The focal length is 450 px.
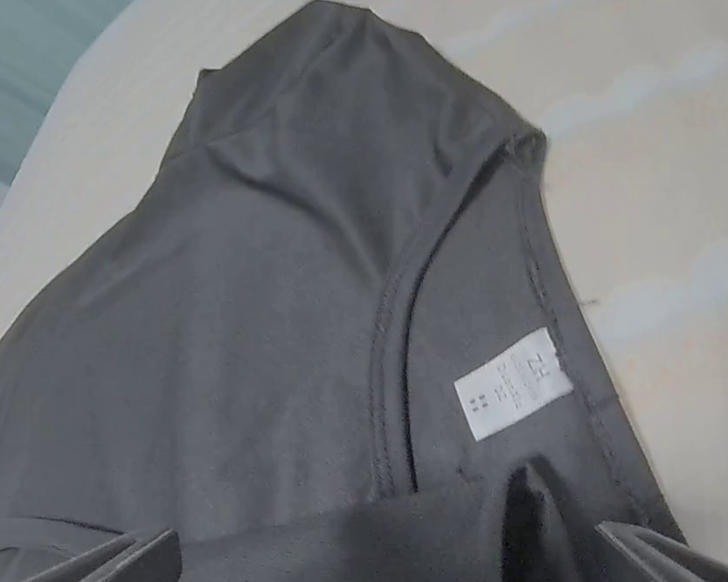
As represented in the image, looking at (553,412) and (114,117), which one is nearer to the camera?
(553,412)

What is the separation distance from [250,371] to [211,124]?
0.167 metres

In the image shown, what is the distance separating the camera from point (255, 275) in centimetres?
20.8

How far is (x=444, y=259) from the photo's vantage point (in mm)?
154

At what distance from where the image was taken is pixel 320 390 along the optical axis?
16.0 centimetres

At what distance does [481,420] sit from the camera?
0.123m

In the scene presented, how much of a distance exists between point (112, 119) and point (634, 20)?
587 millimetres

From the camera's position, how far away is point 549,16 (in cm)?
17.7

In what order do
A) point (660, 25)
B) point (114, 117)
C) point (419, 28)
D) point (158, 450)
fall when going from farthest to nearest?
point (114, 117), point (419, 28), point (158, 450), point (660, 25)

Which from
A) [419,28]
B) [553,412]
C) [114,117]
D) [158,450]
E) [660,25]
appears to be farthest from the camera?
[114,117]

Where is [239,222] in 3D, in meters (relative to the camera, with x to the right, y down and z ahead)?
(-0.065, -0.036, 0.232)

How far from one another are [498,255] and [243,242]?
132mm

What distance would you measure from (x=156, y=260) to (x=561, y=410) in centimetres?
25.0

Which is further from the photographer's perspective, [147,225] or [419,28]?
[147,225]

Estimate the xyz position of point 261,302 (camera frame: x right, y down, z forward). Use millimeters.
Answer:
(-45, 5, 197)

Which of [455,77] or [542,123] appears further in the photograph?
[455,77]

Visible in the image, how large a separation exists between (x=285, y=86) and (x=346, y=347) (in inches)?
6.25

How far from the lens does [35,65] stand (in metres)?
1.544

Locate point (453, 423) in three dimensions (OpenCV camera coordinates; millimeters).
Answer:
(26, 39, 129)

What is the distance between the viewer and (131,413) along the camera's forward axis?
226 millimetres

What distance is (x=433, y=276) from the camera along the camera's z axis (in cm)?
15.4

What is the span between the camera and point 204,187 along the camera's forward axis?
265 mm

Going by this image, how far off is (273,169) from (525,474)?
178 millimetres
